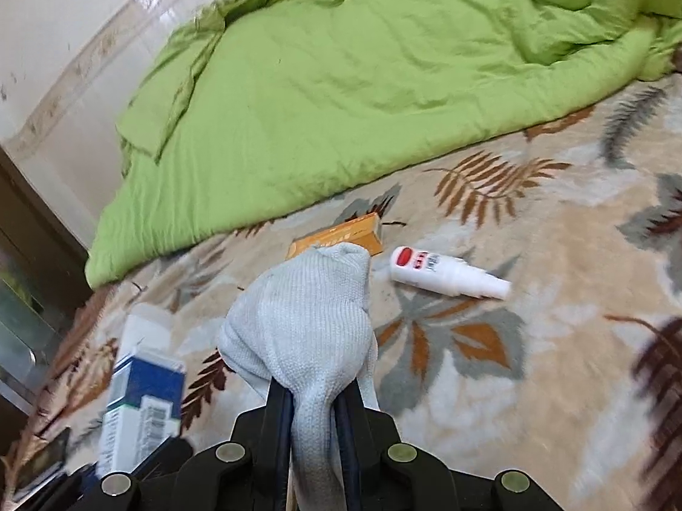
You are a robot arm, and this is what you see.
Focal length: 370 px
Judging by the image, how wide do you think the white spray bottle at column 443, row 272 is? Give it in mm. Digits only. 29
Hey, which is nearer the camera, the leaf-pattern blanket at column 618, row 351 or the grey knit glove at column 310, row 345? grey knit glove
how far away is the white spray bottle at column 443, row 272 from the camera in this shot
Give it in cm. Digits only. 26.1
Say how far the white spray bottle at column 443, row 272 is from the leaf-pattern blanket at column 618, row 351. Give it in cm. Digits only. 14.0
